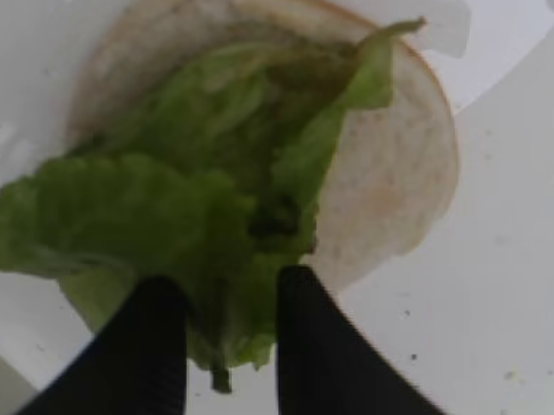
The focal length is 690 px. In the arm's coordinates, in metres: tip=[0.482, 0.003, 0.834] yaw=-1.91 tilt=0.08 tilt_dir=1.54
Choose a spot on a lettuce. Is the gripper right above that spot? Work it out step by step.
Lettuce: pixel (188, 195)
Spot straight below the gripper: (248, 172)
Offset right in the picture ~ -0.007 m
Offset up in the picture ~ 0.024 m, ignoring height (the point only appears below the landing spot because of the viewpoint)
Picture right, in the arm's axes = (cos(yaw), sin(yaw)) = (cos(-1.91), sin(-1.91)) = (-0.333, -0.943)
Picture up, in the arm's axes = (-sin(yaw), cos(yaw)) = (0.943, -0.333)
Move = offset right * picture right + offset up * picture up = -0.007 * (-0.333, -0.943) + 0.024 * (0.943, -0.333) = (0.025, -0.001) m
Goal = tip + move = (0.482, 0.003) + (0.025, -0.001) = (0.507, 0.002) m
Length of the move = sqrt(0.025**2 + (-0.001)**2) = 0.025 m
Lined up (within 0.02 m)? 0.025 >= 0.02, so no
